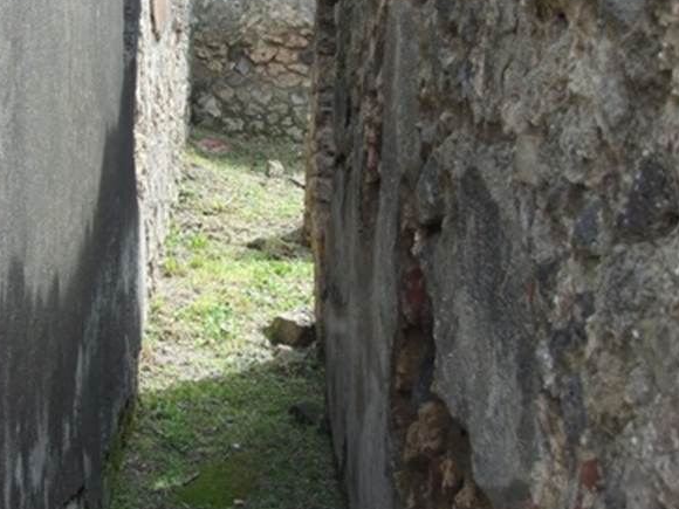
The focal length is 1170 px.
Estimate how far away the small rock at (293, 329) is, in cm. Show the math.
Opposite edges: (264, 331), (316, 331)
True span ≈ 27.3 cm
Span in pixels = 316 - 264 = 52 px
Distance = focal length × true span / span in pixels = 1170 × 27.3 / 52 = 614.2 cm
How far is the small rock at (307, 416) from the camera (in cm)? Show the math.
Opposite edges: (287, 410), (326, 418)
True span ≈ 17.1 cm
Span in pixels = √((326 - 287)² + (418 - 410)²) = 40 px
Distance = focal length × true span / span in pixels = 1170 × 17.1 / 40 = 500.2 cm
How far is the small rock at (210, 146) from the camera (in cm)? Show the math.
Opposite edges: (195, 145), (230, 148)
True span ≈ 31.8 cm
Span in pixels = √((230 - 195)² + (148 - 145)²) = 35 px
Distance = focal length × true span / span in pixels = 1170 × 31.8 / 35 = 1063.0 cm
